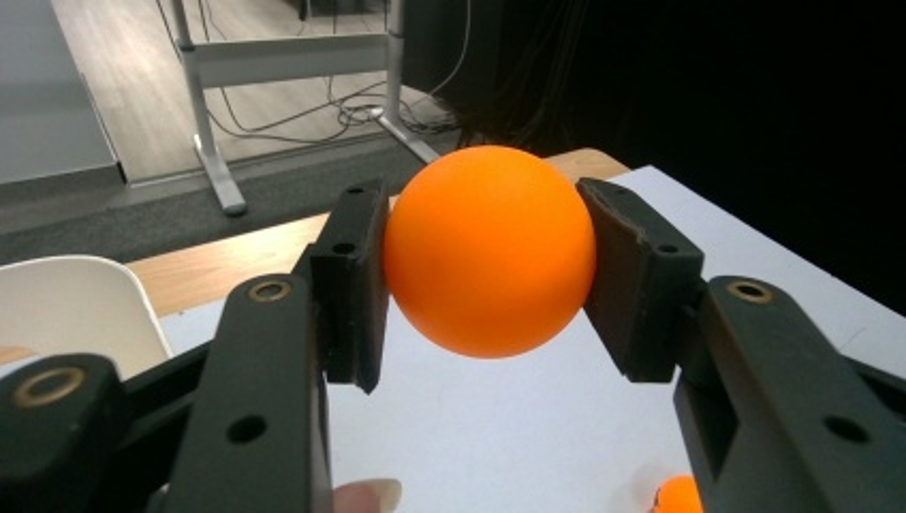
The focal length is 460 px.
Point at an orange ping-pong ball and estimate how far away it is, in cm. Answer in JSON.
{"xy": [488, 238], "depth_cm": 9.1}
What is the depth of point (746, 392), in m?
0.061
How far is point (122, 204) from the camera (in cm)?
145.2
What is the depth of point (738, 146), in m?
1.192
